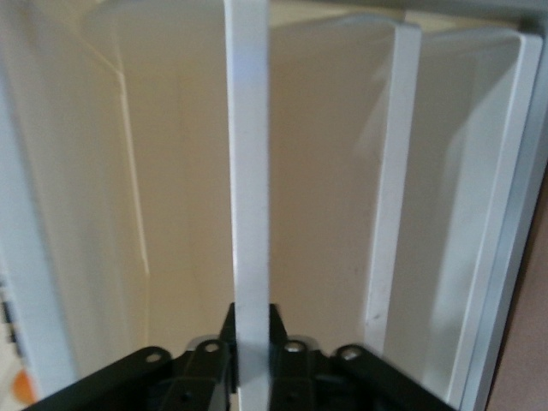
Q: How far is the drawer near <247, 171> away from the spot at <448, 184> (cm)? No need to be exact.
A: 14cm
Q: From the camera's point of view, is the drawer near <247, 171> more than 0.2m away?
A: no
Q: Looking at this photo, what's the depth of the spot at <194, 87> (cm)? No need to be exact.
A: 33cm
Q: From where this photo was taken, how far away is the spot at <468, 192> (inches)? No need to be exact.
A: 7in
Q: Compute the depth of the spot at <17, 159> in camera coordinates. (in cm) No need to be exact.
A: 9cm
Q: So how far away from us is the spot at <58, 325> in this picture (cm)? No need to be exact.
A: 10cm
